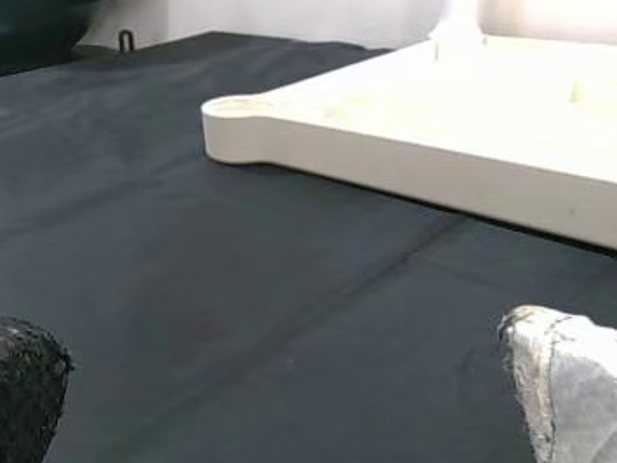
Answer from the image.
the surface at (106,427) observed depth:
24.6 centimeters
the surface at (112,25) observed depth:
111.7 centimeters
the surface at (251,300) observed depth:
33.0 centimeters
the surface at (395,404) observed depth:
26.3 centimeters
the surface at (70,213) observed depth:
41.7 centimeters
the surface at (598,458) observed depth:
7.7 centimeters
